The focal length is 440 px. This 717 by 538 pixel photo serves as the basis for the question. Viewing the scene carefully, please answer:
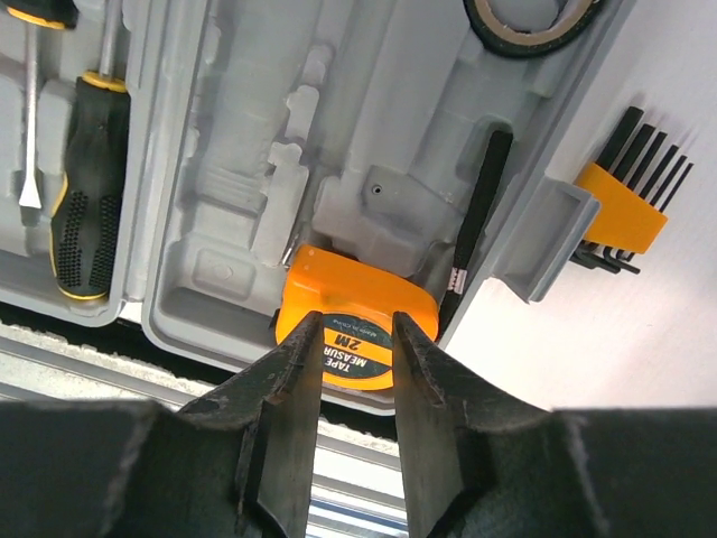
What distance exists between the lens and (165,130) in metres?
0.145

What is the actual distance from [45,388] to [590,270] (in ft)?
0.890

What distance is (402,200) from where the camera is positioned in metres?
0.166

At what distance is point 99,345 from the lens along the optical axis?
0.695 feet

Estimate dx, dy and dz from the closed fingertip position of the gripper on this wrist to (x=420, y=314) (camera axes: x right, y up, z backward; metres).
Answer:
(0.023, 0.000, -0.012)

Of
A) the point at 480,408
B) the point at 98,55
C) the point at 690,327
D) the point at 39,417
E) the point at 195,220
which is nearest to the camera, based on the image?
the point at 39,417

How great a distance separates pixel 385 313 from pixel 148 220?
9.3 cm

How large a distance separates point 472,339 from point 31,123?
0.193 meters

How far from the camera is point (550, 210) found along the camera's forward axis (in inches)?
5.76

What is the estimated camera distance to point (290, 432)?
0.073 metres

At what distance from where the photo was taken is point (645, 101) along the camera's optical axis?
158 mm

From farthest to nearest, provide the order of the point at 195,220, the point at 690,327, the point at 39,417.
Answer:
the point at 690,327
the point at 195,220
the point at 39,417

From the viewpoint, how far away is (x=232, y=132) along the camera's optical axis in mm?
159

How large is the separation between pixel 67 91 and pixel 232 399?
131mm

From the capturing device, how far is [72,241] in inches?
6.11

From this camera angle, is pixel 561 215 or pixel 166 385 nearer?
pixel 561 215

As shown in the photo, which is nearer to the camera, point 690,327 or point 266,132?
point 266,132

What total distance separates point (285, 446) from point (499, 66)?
135 mm

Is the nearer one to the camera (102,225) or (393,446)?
(102,225)

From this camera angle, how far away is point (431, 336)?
0.166 meters

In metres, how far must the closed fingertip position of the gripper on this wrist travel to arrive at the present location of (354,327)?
0.015

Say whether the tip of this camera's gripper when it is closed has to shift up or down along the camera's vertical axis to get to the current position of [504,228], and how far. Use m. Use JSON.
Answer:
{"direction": "up", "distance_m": 0.031}

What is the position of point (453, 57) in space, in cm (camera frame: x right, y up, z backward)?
(2.9, 6.7, -13.9)

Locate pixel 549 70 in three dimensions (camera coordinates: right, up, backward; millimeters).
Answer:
(61, 65, -141)

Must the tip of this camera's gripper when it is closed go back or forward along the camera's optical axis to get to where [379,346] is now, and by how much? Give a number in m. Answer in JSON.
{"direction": "forward", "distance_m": 0.019}

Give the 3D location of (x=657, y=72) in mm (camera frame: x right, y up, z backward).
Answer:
(105, 70, -154)
